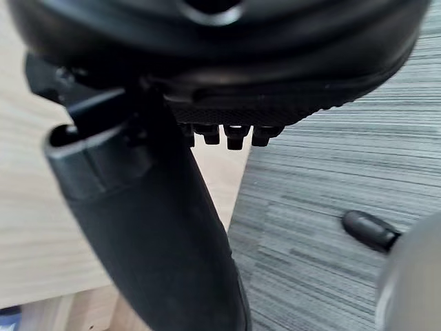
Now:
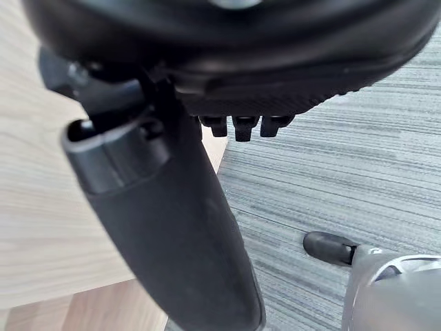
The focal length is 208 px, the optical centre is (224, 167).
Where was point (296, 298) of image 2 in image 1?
[335, 285]
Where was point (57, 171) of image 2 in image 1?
hidden
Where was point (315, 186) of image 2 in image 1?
[349, 170]
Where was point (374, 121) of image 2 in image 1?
[411, 96]
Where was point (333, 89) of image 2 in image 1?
on the gripper
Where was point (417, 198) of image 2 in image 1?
out of view
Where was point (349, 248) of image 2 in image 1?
[391, 234]
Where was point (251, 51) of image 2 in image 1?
on the gripper
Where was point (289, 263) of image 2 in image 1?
[326, 250]
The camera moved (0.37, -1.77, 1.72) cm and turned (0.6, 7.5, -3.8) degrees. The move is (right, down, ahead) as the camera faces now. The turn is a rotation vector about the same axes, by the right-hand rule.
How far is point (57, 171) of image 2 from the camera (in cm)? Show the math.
Same point in image 1: hidden, so can't triangulate
Depth by eye ≈ 28.1 cm
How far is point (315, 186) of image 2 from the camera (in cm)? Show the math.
Same point in image 1: (349, 170)
Lens distortion: small
Without the rotation = (349, 170) rotated by (-0.6, -7.5, 3.8) degrees = (314, 179)
Shift in y = 179 − 186 = -7 px, too small to triangulate
Depth by eye ≈ 58.3 cm
